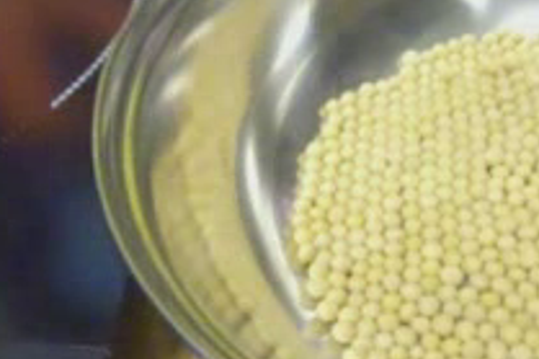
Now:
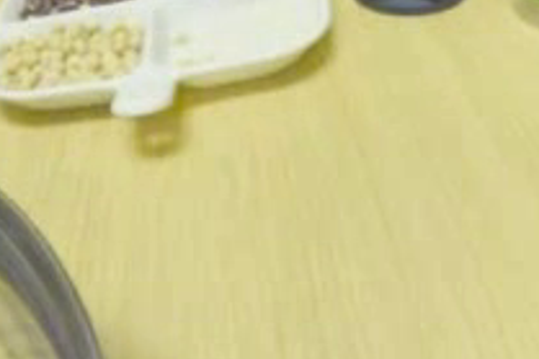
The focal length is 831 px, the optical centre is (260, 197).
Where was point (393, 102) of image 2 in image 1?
out of view
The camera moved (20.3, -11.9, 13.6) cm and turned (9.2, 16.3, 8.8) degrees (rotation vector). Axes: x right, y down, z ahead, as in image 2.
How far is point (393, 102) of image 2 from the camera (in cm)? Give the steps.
Match in image 1: out of view, so can't triangulate
Estimated depth ≈ 32.1 cm
